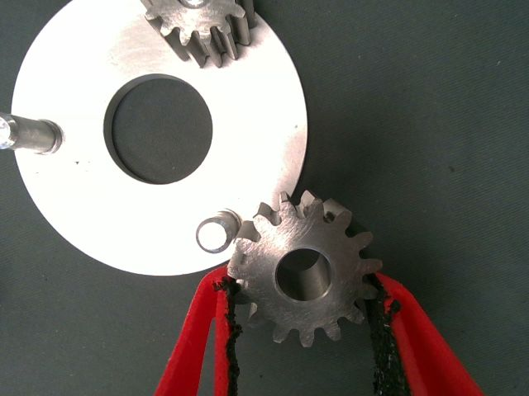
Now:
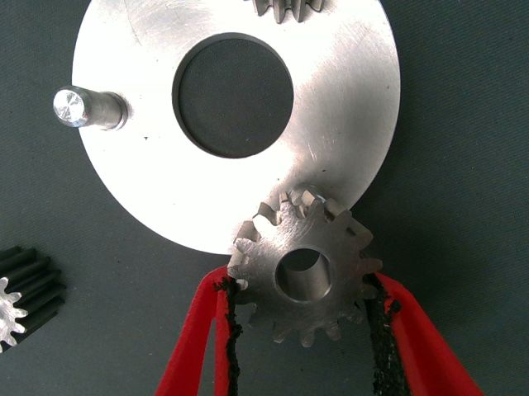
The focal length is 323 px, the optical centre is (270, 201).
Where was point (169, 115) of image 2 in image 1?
[99, 143]
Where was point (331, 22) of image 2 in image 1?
[246, 69]
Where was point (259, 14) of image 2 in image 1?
[184, 60]
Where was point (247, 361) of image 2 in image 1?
hidden
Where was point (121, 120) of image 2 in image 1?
[55, 145]
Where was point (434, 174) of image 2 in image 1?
[343, 205]
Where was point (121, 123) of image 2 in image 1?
[55, 148]
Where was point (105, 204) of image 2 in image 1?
[37, 223]
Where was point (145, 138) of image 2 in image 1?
[76, 162]
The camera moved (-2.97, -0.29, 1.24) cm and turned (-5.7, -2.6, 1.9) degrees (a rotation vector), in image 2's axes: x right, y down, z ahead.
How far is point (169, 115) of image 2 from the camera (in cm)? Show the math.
In image 1: (99, 143)
Lens distortion: small
Without the rotation = (99, 143) rotated by (5.7, 2.6, -1.9) degrees = (112, 116)
Disparity in x = 112 - 169 = -57 px
Pixels from centre = 112 - 270 = -158 px
Depth = (focal length * move right - pixels from centre * move ahead) / disparity = (323 * (-2.97) - (-158) * 1.24) / (-57) = (-959.31 - (-195.92)) / (-57) = -763.39 / (-57) = 13.4 cm
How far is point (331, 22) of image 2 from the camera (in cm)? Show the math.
In image 1: (246, 69)
Lens distortion: small
Without the rotation = (246, 69) rotated by (5.7, 2.6, -1.9) degrees = (255, 31)
Disparity in x = 255 - 331 = -76 px
Pixels from centre = 255 - 270 = -15 px
Depth = (focal length * move right - pixels from centre * move ahead) / disparity = (323 * (-2.97) - (-15) * 1.24) / (-76) = (-959.31 - (-18.6)) / (-76) = -940.71 / (-76) = 12.4 cm
